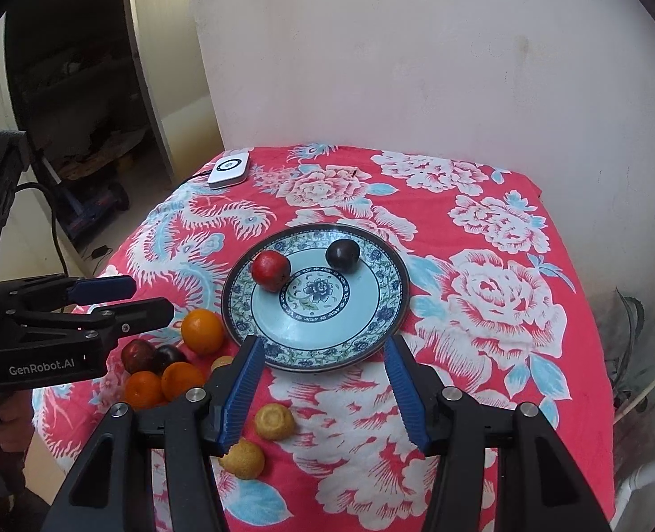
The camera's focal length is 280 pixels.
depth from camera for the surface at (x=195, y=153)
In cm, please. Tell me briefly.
The distance from the camera to the surface at (x=195, y=153) is 140.9 cm.
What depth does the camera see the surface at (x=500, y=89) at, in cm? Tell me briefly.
In camera coordinates, the surface at (x=500, y=89) has a depth of 27.7 cm.
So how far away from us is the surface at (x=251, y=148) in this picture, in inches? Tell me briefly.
The distance from the camera to the surface at (x=251, y=148) is 18.0 in.
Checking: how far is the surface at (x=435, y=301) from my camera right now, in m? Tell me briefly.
Along the camera's viewing axis, the surface at (x=435, y=301) is 0.205 m out.
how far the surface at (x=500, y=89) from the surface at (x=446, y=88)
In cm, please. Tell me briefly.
Taking depth into account, the surface at (x=500, y=89) and the surface at (x=446, y=88) are 8.5 cm apart.
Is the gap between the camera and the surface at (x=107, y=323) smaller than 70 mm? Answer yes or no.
no
